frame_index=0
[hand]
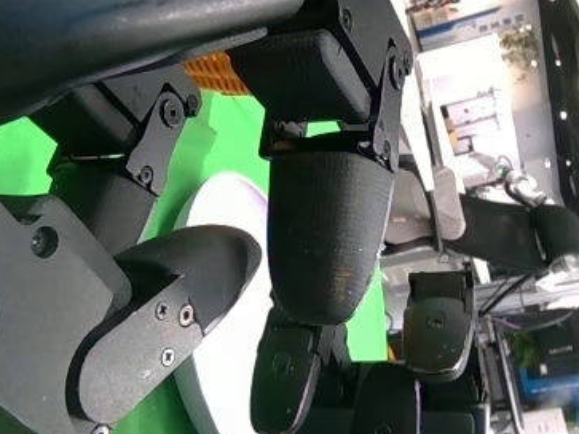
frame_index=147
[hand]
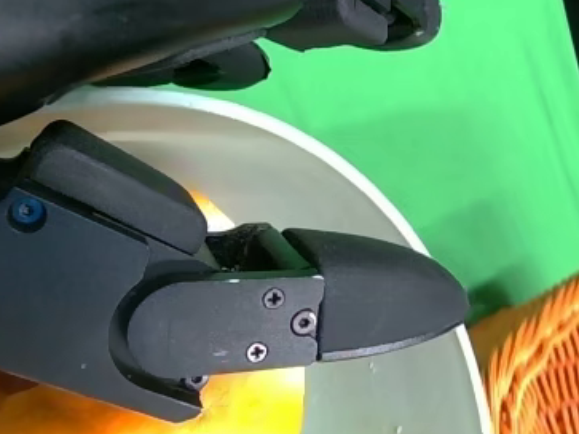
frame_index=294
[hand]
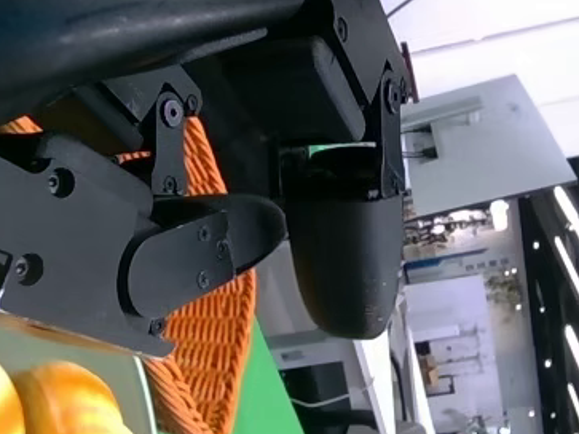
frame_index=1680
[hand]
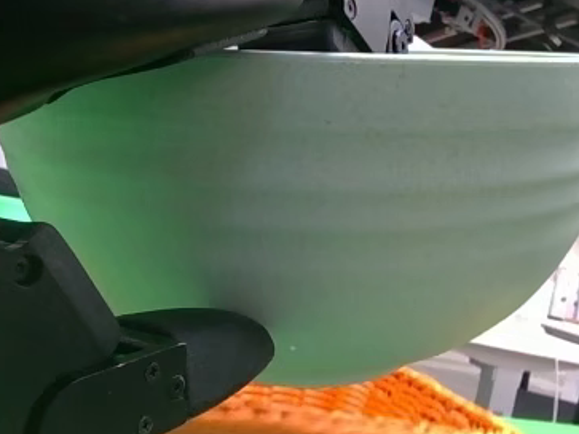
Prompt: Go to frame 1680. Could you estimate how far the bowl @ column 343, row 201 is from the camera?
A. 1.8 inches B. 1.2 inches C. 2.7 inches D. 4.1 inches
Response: D. 4.1 inches

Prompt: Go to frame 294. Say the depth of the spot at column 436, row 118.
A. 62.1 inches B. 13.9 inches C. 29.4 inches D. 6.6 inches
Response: A. 62.1 inches

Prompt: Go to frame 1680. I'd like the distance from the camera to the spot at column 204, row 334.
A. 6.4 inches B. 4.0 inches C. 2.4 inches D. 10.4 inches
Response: B. 4.0 inches

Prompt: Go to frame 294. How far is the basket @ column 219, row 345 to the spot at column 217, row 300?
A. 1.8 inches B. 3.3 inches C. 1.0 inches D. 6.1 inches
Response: A. 1.8 inches

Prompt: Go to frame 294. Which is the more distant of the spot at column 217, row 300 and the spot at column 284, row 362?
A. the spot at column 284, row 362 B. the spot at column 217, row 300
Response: A. the spot at column 284, row 362

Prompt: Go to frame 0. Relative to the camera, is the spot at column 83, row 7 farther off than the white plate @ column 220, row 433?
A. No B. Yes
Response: A. No

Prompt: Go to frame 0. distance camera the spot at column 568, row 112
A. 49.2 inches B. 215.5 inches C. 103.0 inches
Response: B. 215.5 inches

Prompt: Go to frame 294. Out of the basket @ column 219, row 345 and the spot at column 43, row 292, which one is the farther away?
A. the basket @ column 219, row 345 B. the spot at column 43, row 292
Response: A. the basket @ column 219, row 345

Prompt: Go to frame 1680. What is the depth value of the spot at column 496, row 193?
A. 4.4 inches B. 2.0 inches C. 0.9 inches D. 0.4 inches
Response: A. 4.4 inches

